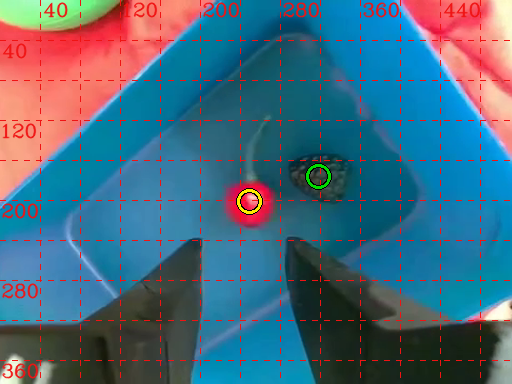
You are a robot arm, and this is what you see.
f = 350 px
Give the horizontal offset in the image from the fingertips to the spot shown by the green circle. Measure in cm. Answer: 3.7 cm to the right
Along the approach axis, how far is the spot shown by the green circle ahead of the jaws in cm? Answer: Approx. 5.9 cm
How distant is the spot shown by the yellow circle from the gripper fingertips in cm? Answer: Approx. 5.4 cm
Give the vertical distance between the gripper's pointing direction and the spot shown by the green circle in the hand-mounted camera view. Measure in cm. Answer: 0.6 cm up
